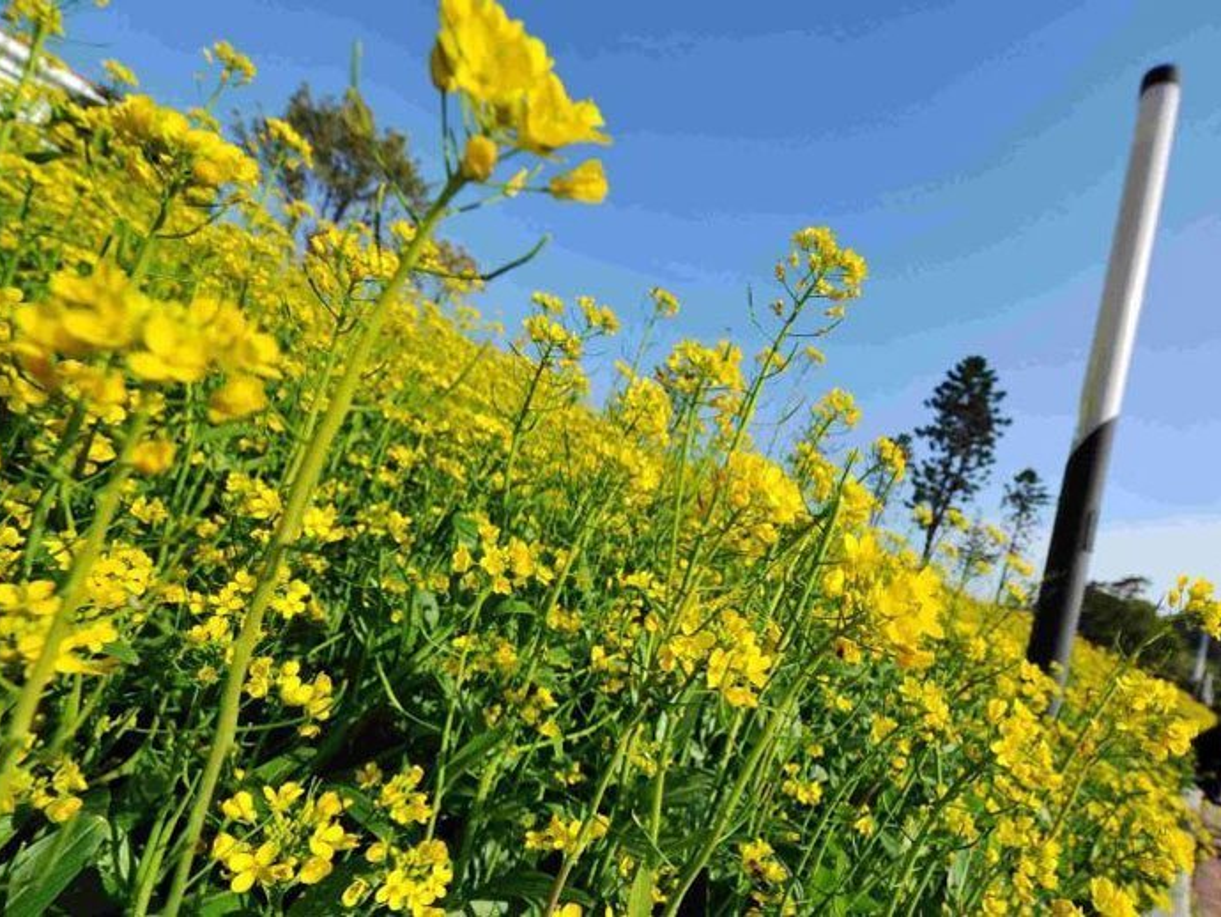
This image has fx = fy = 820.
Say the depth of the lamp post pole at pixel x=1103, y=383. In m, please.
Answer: 4.05 m.
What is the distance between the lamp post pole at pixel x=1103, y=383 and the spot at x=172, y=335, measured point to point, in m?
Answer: 3.94 m.
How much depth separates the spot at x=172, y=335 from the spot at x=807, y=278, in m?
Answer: 0.81 m.
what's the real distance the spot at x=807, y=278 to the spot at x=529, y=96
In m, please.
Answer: 0.93 m.
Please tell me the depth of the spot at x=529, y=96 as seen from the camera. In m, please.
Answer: 1.21 m.
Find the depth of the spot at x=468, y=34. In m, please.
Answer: 1.21 m.
